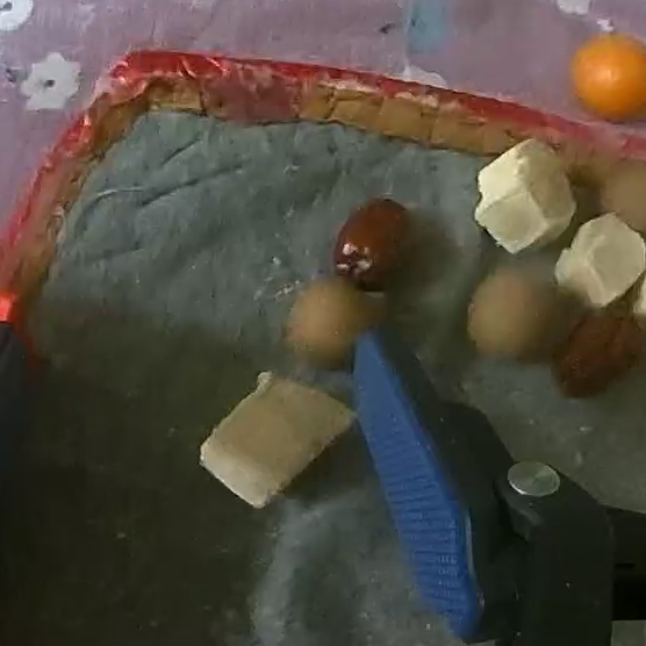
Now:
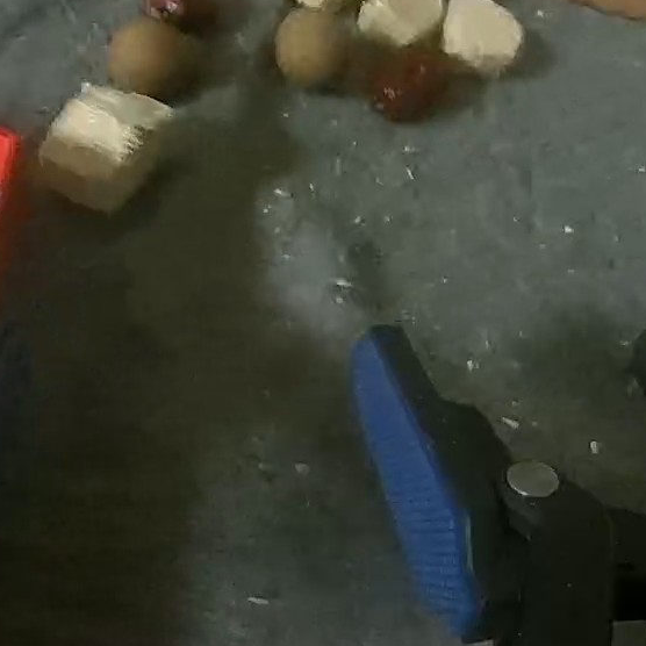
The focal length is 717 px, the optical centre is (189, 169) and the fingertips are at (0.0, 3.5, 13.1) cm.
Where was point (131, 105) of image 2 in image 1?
[310, 408]
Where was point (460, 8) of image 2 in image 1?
out of view
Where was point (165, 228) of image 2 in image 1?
[321, 519]
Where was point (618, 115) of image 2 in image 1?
out of view
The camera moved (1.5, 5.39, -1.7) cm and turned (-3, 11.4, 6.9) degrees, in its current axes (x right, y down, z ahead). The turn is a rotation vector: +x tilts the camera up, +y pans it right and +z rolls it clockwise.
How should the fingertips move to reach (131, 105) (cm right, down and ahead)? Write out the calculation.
Same point in image 1: (310, 408)
Lens distortion: significant, but it mostly cancels in the depth
With the camera's turn undone = (310, 408) rotated by (3, -11.4, -6.9) degrees = (190, 356)
Parallax in y = 356 - 105 = 251 px
Pixels from centre = 356 - 169 = 187 px
Depth = (focal length · move down - pixels from centre · move ahead) / parallax = (717 · 5.39 - 187 · (-1.7)) / 251 = (3864.63 - (-317.9)) / 251 = 4182.53 / 251 = 16.7 cm
Right of the camera = (x - centre x) · depth / focal length = (131 - 189) · 16.7 / 717 = -1.4 cm
Down from the camera = (y - centre y) · depth / focal length = (105 - 169) · 16.7 / 717 = -1.5 cm
Offset = (right, down, depth) - fingertips = (-1.4, -1.5, 16.7) - (0.0, 3.5, 13.1) = (-1.4, -5.0, 3.6) cm
Between the fingers? no
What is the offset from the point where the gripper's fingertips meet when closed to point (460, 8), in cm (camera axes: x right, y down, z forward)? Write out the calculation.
Same point in image 1: out of view, so can't triangulate
Depth by eye ≈ 21.2 cm
Right of the camera ≈ 8.6 cm
Down from the camera ≈ -5.1 cm
Offset = (right, down, depth) - fingertips = (8.6, -5.1, 21.2) - (0.0, 3.5, 13.1) = (8.6, -8.6, 8.1) cm
Between the fingers? no
